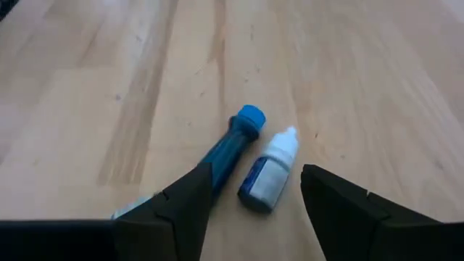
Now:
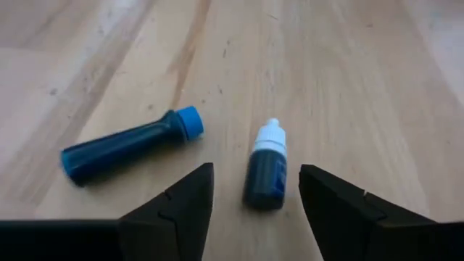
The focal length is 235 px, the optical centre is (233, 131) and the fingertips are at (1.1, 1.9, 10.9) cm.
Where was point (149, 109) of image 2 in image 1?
[203, 95]
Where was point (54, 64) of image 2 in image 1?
[109, 74]
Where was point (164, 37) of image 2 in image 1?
[195, 33]
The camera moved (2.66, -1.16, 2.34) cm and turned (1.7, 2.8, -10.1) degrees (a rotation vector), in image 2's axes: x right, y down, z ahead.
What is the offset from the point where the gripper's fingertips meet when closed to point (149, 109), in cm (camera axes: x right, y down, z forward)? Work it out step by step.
In image 1: (203, 95)
Lens distortion: small
Corrected for the turn = (203, 95) rotated by (-1.7, -2.8, 10.1) degrees = (198, 96)
Shift in x = 198 − 149 = 49 px
Pixels from centre = 198 − 233 = -35 px
Depth = (focal length × move right − pixels from centre × move ahead) / shift = (235 × 2.66 − (-35) × 2.34) / 49 = (625.1 − (-81.9)) / 49 = 707 / 49 = 14.4 cm
Right of the camera = (x − centre x) × depth / focal length = (149 − 233) × 14.4 / 235 = -5.1 cm
Down from the camera = (y − centre y) × depth / focal length = (109 − 131) × 14.4 / 235 = -1.3 cm
From the fingertips = (right, down, depth) − fingertips = (-5.1, -1.3, 14.4) − (1.1, 1.9, 10.9) = (-6.2, -3.2, 3.5) cm
Would closing now pinch that exact spot? no
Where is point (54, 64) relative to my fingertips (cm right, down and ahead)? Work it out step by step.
In image 1: (109, 74)
Lens distortion: small
Corrected for the turn = (109, 74) rotated by (-1.7, -2.8, 10.1) degrees = (107, 58)
Shift in x = 107 − 54 = 53 px
Pixels from centre = 107 − 233 = -126 px
Depth = (focal length × move right − pixels from centre × move ahead) / shift = (235 × 2.66 − (-126) × 2.34) / 53 = (625.1 − (-294.84)) / 53 = 919.94 / 53 = 17.4 cm
Right of the camera ≈ -13.5 cm
Down from the camera ≈ -5.1 cm
From the fingertips = (right, down, depth) − fingertips = (-13.5, -5.1, 17.4) − (1.1, 1.9, 10.9) = (-14.6, -7.0, 6.5) cm
Would closing now pinch that exact spot? no
